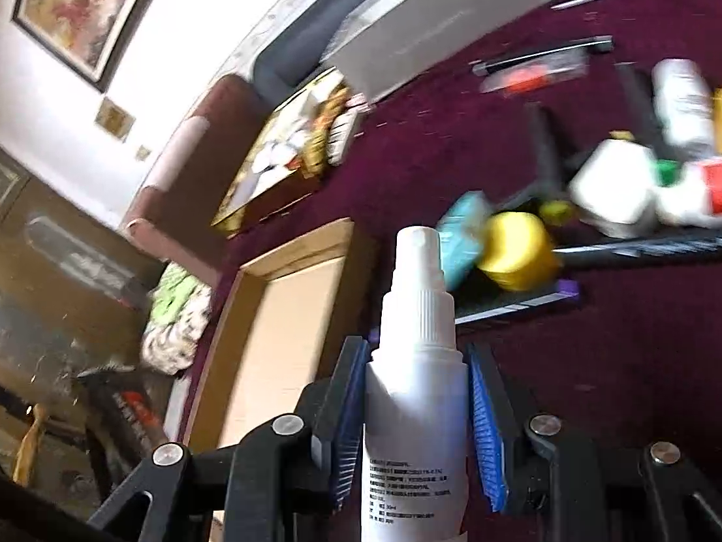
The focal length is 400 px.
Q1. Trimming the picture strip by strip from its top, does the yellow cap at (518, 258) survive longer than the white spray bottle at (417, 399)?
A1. no

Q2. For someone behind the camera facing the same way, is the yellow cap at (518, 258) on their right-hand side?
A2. yes

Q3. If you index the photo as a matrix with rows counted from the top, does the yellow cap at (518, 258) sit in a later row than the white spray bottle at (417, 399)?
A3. no

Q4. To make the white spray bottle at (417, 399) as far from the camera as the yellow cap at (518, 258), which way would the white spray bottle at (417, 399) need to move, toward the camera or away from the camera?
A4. away from the camera

